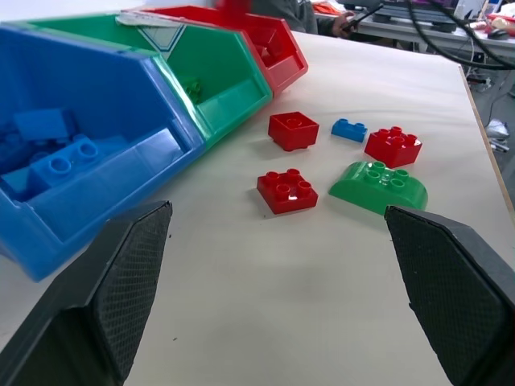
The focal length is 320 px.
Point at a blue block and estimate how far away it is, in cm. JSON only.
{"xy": [49, 124], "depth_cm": 20.9}
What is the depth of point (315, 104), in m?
0.380
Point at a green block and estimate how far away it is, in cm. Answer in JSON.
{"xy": [374, 186], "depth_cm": 20.7}
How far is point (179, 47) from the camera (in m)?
0.296
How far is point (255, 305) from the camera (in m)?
0.144
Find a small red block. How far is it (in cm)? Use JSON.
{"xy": [292, 130], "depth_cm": 25.9}
